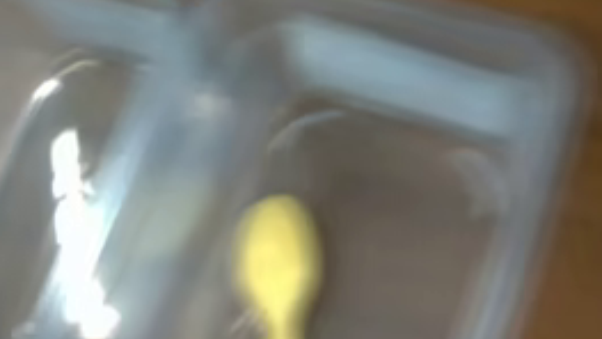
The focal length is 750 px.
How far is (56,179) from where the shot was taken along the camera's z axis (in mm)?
370

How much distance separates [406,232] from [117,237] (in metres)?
0.14

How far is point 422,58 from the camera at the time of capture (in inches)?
10.73

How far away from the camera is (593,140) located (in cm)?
32.2

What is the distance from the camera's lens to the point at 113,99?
0.38m

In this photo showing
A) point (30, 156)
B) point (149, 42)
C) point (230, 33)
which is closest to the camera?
point (230, 33)

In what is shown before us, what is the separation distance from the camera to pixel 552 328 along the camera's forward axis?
306 mm

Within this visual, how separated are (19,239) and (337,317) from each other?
0.17 metres

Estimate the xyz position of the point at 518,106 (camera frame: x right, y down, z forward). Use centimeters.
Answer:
(7.7, -2.3, 27.5)

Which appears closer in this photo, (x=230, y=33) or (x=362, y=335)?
(x=230, y=33)

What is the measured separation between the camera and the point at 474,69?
10.36 inches

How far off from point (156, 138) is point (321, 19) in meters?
0.13

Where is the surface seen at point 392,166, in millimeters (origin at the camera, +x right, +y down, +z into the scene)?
(39, -2, 336)

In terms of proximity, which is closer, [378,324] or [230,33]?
[230,33]

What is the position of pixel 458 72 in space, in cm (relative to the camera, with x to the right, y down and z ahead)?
(5.5, -3.5, 27.0)

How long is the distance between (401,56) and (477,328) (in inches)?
4.56

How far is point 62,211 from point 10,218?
0.03m

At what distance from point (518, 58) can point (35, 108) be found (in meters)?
0.26

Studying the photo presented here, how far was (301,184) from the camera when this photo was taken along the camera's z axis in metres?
0.34

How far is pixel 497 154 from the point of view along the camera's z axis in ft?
1.07

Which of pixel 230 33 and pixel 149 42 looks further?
pixel 149 42

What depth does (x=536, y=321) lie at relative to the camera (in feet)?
1.01

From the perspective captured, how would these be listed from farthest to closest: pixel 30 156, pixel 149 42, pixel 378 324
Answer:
pixel 30 156 → pixel 149 42 → pixel 378 324
